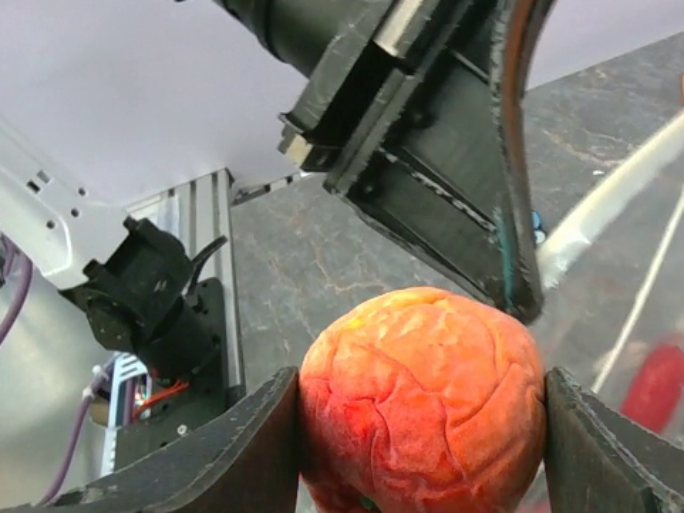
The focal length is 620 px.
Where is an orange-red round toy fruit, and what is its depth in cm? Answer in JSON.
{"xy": [423, 415], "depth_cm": 11.7}
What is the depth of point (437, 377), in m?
0.12
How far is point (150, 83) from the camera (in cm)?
69.3
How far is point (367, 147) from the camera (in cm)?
20.4
